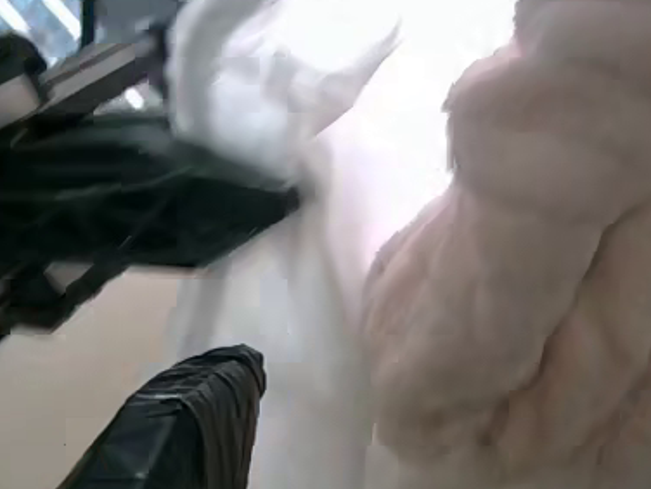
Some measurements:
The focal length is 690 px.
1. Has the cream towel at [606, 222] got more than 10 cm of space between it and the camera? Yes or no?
No
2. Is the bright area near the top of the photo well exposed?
No, it's overexposed
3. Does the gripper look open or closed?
Open
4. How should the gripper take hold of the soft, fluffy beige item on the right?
Gently pinch a fold of it
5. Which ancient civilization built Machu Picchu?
The Inca
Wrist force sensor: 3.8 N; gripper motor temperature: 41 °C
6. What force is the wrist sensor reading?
3.8 N
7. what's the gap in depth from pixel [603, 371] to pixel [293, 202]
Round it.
Measured from the camera, pixel [293, 202] sits behind pixel [603, 371] by 3 cm.
